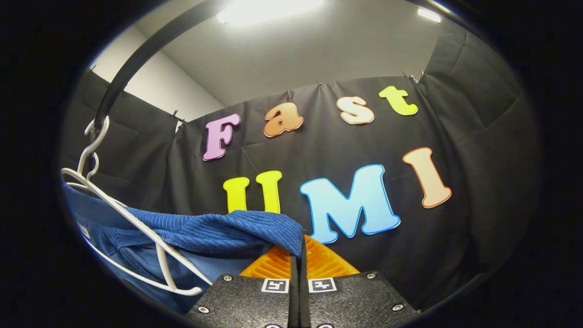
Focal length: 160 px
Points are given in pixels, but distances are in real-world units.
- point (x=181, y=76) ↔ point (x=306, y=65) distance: 187.1cm
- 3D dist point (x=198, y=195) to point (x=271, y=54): 212.3cm
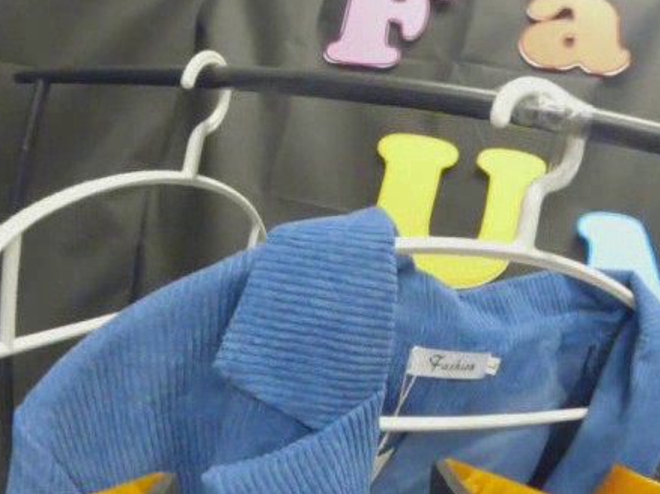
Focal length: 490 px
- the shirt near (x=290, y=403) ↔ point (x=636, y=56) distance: 108.3cm
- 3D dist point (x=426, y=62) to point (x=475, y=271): 53.1cm
